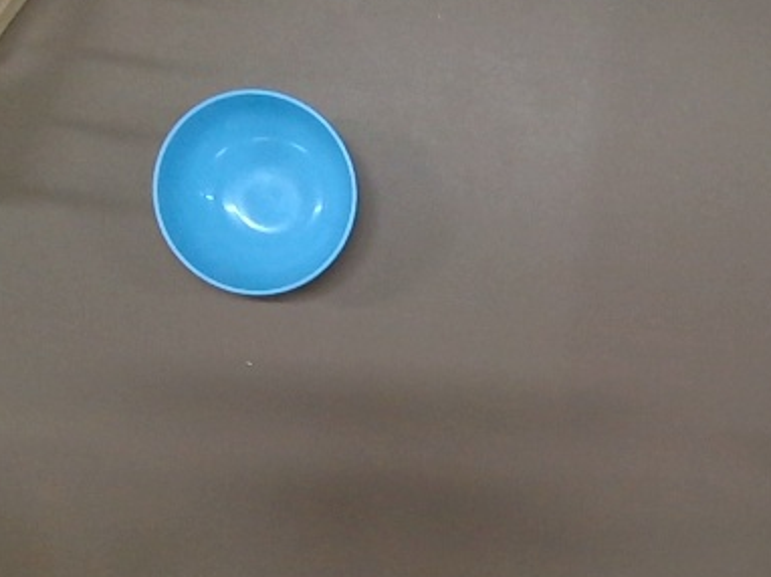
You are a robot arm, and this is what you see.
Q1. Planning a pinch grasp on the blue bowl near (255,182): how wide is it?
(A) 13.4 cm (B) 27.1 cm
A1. (A) 13.4 cm

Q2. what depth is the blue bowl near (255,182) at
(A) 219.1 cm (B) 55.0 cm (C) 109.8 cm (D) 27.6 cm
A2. (B) 55.0 cm

